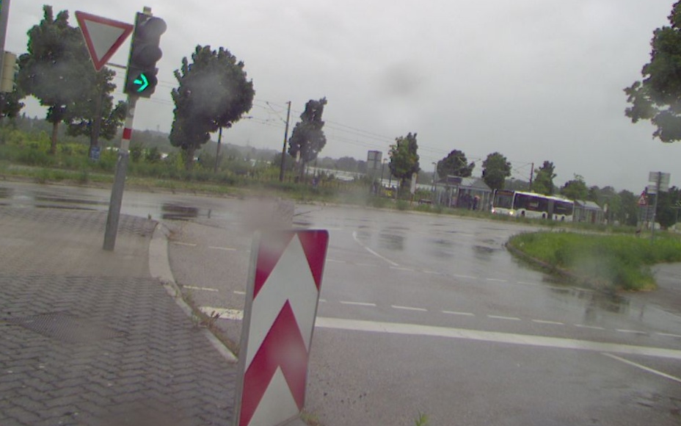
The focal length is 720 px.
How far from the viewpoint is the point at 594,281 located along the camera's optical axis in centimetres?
1624

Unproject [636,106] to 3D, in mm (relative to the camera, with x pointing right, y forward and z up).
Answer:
(8556, 21018, 2970)

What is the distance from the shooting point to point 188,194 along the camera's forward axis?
83.2ft

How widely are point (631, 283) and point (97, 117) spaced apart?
4266cm

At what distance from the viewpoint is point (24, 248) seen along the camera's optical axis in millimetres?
9297

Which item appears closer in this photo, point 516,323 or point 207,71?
point 516,323

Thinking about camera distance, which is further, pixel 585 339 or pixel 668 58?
pixel 668 58

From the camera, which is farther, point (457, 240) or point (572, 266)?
point (457, 240)

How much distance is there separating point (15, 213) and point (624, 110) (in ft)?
54.6

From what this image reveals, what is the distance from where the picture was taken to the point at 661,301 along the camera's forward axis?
1512 cm

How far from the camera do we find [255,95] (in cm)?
5049

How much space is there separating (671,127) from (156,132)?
50.4ft

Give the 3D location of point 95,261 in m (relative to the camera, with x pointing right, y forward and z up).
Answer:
(-3.15, 9.31, -0.58)

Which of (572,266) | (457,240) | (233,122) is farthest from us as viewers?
(233,122)

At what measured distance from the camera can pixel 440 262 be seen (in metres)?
16.6

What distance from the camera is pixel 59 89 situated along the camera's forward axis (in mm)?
42204

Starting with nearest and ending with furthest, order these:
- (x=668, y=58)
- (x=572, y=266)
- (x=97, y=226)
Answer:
(x=97, y=226), (x=572, y=266), (x=668, y=58)

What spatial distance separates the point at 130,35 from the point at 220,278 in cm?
354

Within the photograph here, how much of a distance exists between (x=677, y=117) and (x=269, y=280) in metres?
14.7

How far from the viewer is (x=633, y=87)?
2116cm

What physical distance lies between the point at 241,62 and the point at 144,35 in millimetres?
42070

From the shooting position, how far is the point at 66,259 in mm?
8944

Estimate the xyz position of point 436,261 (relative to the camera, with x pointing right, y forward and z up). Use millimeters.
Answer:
(2113, 16299, -1030)
